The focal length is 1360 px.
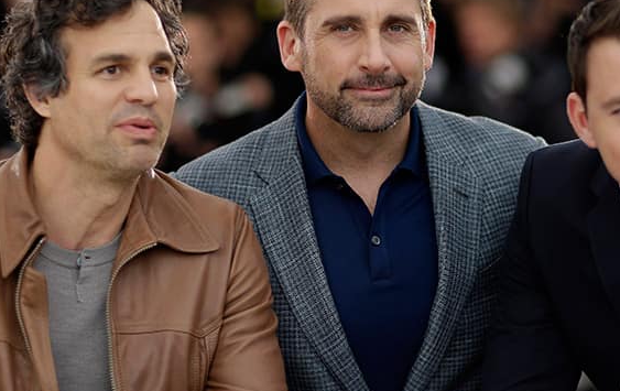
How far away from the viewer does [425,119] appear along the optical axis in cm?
262

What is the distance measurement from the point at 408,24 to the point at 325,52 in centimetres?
16

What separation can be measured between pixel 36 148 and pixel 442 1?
265 cm

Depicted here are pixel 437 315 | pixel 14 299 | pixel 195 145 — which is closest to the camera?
pixel 14 299

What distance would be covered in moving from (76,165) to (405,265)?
0.65 meters

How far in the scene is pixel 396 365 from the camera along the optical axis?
8.16ft

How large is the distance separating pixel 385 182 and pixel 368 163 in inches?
2.0

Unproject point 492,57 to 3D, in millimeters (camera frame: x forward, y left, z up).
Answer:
(4580, -618, 466)

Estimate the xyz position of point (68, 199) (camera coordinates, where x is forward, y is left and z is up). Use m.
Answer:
(2.17, 0.38, -0.01)

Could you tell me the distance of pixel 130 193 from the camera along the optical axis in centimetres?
219

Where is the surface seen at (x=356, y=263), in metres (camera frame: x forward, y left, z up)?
(2.49, -0.08, -0.12)

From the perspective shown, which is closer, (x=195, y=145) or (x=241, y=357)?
(x=241, y=357)

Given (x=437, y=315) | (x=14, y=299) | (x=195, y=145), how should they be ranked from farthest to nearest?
(x=195, y=145), (x=437, y=315), (x=14, y=299)

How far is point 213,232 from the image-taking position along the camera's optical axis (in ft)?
7.19

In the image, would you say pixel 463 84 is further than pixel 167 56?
Yes

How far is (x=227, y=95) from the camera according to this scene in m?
4.40

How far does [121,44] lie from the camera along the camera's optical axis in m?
2.14

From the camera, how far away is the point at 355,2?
7.98ft

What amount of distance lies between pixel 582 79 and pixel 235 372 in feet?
2.31

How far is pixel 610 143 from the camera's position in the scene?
2.02 meters

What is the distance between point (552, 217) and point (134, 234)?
0.68 metres

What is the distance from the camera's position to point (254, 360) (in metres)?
2.10

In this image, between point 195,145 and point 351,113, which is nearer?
point 351,113
